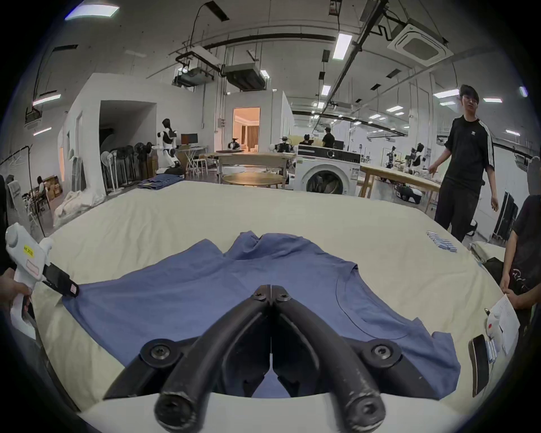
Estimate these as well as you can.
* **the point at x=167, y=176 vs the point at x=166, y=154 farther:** point at x=166, y=154
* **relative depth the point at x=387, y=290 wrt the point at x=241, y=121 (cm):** -576.9
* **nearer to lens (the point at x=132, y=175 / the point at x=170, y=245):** point at x=170, y=245
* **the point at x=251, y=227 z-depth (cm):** 49.3
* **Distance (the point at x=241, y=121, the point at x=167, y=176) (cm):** 634.0
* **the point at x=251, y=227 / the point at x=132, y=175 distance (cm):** 526.8
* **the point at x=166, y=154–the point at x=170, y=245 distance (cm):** 377.5
